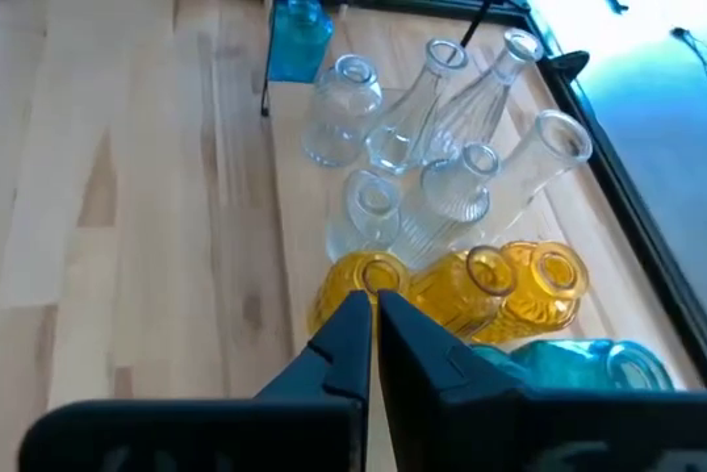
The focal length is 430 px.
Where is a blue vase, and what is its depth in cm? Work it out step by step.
Location: (302, 30)
Edge pixels: (272, 38), (328, 42)
Size in pixels = √((328 - 272)² + (42 - 38)²) = 56 px
True size ≈ 6.0 cm
Depth = focal length × true size / size in pixels = 430 × 6.0 / 56 = 46.1 cm
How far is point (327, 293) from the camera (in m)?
0.292
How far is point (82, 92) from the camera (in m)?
0.445
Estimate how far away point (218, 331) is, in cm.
36.7
